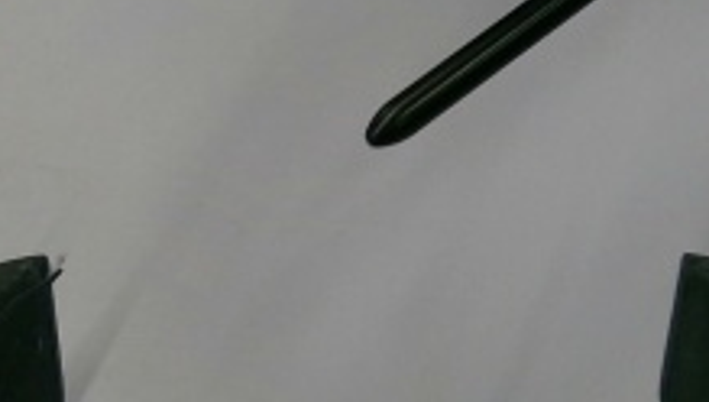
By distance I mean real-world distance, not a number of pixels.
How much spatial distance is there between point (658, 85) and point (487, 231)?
0.072 m

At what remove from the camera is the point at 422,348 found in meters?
0.221

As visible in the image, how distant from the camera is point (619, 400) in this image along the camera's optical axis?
0.648ft

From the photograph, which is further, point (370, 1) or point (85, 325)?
point (370, 1)

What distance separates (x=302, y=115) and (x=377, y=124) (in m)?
0.159

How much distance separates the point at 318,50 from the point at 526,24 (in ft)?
0.569

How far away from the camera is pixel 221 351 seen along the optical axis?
241 mm

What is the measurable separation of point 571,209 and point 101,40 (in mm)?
237

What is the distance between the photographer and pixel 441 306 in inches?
8.86

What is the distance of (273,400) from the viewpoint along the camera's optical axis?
0.227 metres

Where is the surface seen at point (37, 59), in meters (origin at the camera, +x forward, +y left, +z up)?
(0.350, 0.162, 0.072)

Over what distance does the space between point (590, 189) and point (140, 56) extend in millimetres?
209

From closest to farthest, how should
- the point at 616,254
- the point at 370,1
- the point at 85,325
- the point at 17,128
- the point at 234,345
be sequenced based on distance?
the point at 616,254 < the point at 234,345 < the point at 85,325 < the point at 370,1 < the point at 17,128

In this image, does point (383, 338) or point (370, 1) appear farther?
point (370, 1)

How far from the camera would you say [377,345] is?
225 mm

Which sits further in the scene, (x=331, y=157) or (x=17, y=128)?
(x=17, y=128)

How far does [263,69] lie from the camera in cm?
29.7

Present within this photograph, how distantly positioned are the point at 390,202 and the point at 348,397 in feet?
0.226

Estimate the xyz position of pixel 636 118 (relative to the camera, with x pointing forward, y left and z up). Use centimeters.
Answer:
(23.5, -8.9, 2.6)

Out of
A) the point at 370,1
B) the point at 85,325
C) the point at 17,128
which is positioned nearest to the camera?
the point at 85,325

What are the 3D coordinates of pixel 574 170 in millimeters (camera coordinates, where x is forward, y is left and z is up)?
(233, -70, 9)

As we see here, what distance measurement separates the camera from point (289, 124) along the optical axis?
0.279 meters

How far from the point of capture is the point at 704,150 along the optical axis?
22.3 cm
